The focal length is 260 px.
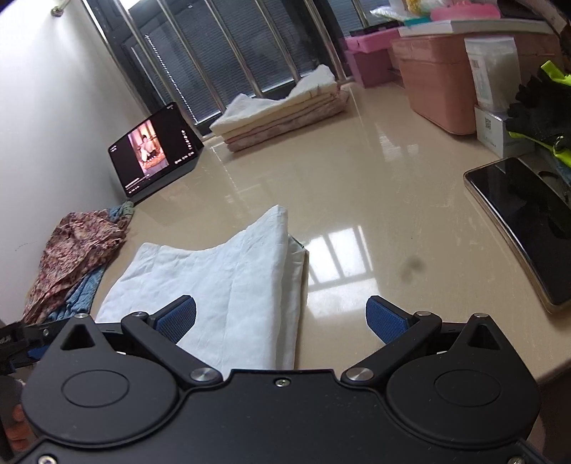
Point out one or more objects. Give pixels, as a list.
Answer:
- phone [521, 220]

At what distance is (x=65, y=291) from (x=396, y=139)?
0.634 m

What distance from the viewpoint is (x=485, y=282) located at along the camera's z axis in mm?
138

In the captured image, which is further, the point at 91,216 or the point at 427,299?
the point at 91,216

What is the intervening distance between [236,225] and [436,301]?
0.809ft

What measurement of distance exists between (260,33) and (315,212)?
28.26 inches

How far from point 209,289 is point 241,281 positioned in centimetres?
3.2

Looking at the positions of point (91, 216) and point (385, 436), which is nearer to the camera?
point (385, 436)

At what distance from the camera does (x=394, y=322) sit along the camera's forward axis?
0.096 meters

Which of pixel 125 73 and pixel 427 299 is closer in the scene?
pixel 427 299

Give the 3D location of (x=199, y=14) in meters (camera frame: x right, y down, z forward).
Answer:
(-0.257, -0.682, 0.590)

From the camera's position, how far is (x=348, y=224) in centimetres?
24.4

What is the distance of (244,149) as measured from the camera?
562mm

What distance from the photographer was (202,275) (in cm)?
25.4

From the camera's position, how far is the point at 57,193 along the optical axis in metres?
0.540

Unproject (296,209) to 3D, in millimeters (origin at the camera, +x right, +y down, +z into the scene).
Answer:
(17, -26, 301)

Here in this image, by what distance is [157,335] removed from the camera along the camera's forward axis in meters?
0.071

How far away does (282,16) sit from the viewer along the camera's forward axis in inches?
24.43
